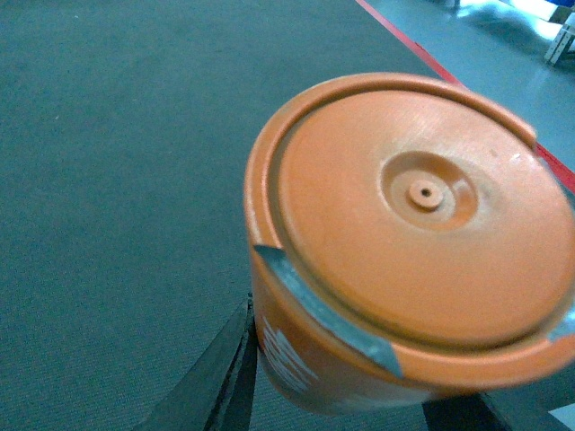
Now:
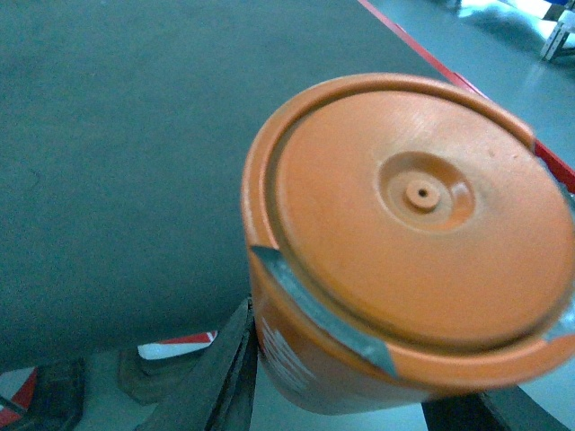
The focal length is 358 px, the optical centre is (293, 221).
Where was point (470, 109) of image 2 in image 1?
on the gripper
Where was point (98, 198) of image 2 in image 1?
[50, 321]
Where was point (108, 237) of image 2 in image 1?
[59, 394]
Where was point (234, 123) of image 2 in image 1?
[234, 188]
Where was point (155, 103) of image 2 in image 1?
[133, 158]
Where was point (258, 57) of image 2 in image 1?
[259, 89]
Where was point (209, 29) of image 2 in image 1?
[200, 50]
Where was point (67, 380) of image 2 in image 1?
out of view
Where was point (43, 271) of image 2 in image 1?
out of view
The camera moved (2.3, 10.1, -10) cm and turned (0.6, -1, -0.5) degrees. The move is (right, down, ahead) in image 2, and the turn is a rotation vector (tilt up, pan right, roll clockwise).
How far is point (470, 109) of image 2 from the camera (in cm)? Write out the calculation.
Match in image 1: it moves with the camera, so can't triangulate
Depth ≈ 6.6 cm
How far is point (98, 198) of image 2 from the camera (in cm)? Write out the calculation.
Match in image 1: (50, 321)
Lens distortion: small
Without the rotation = (50, 321) rotated by (-0.6, 1, 0.5) degrees = (57, 322)
Parallax in y = 322 − 198 = 124 px
Pixels from centre = 322 − 221 = 101 px
Depth = (focal length × move down − pixels from centre × move ahead) ÷ parallax = (358 × 10.1 − 101 × (-10)) ÷ 124 = (3615.8 − (-1010)) ÷ 124 = 4625.8 ÷ 124 = 37.3 cm
